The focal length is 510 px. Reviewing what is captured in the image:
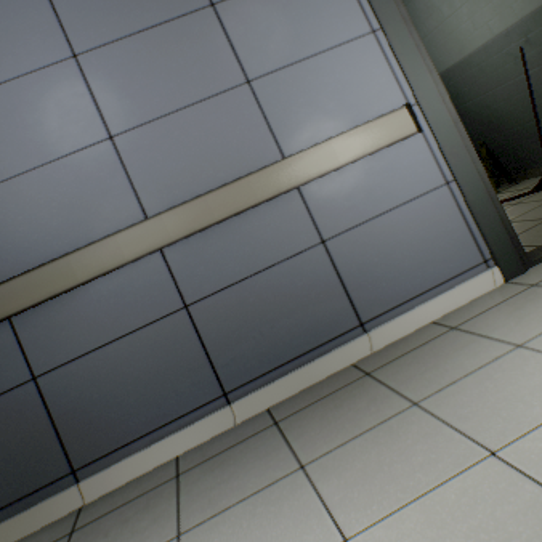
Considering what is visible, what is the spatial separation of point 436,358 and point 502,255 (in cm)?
92

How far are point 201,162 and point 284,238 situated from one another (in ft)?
2.00

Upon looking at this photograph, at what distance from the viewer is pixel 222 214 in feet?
8.77

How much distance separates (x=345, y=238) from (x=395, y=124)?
2.31 feet

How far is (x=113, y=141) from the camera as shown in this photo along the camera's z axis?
2606 millimetres

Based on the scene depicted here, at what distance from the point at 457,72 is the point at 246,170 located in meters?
4.65

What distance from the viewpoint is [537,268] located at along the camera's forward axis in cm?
301

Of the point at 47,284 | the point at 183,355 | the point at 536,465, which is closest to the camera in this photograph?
the point at 536,465

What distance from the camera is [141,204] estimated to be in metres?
2.65

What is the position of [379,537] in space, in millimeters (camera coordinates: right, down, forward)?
(283, 697, 1542)

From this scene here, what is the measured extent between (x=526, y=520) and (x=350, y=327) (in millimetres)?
1552

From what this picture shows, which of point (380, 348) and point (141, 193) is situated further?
point (380, 348)

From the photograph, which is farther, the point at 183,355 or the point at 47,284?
the point at 183,355

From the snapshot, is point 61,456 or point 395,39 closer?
point 61,456

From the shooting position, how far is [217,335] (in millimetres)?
2755

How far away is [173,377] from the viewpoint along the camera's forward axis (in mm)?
2723

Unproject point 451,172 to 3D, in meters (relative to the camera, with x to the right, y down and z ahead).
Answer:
(1.02, -0.58, 2.95)

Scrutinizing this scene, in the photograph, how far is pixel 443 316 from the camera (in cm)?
294

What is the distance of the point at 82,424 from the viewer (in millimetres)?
2649

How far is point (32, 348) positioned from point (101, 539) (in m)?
0.92

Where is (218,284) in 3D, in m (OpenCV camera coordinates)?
(-0.28, 0.05, 2.75)

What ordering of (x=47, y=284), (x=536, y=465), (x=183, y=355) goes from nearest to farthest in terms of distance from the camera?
1. (x=536, y=465)
2. (x=47, y=284)
3. (x=183, y=355)

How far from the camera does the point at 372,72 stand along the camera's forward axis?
2.86 metres
